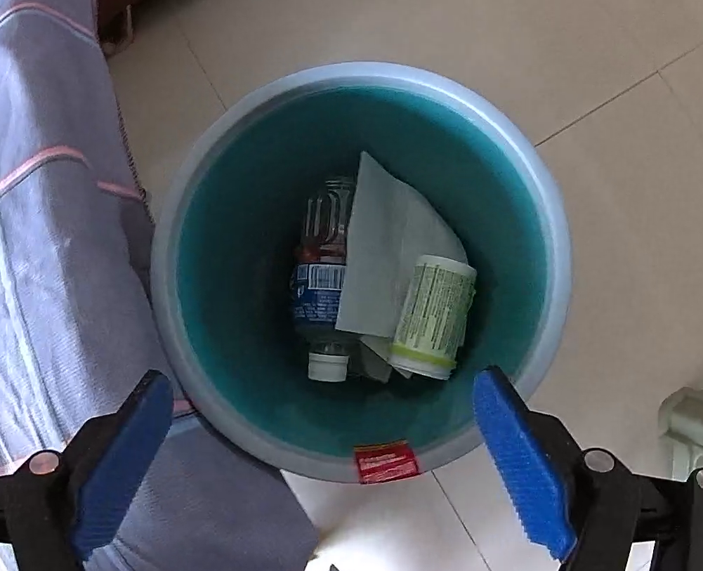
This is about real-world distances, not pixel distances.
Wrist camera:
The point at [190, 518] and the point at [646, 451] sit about 0.736 metres from each other.
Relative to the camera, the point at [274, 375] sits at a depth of 0.315 metres.
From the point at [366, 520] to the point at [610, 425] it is 0.422 metres.
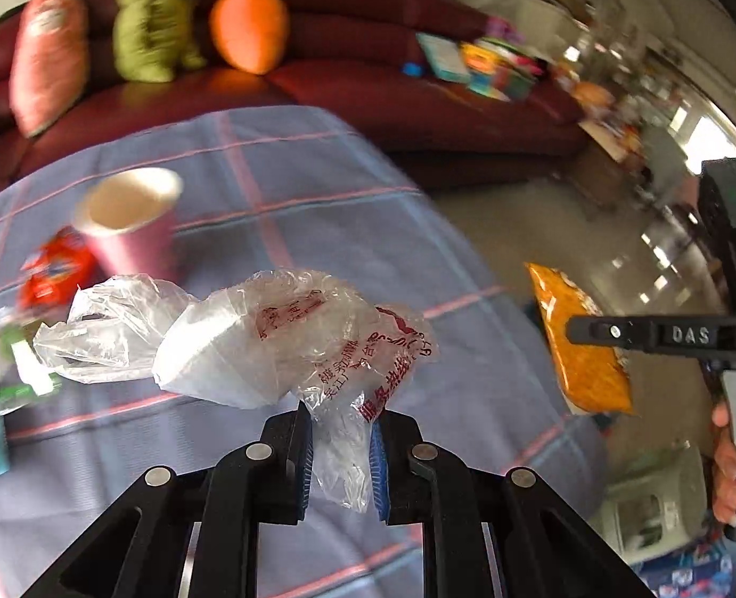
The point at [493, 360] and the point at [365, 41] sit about 1.341 metres from each other.
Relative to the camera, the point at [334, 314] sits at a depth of 0.099 metres.
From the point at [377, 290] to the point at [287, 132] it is 0.287 metres.
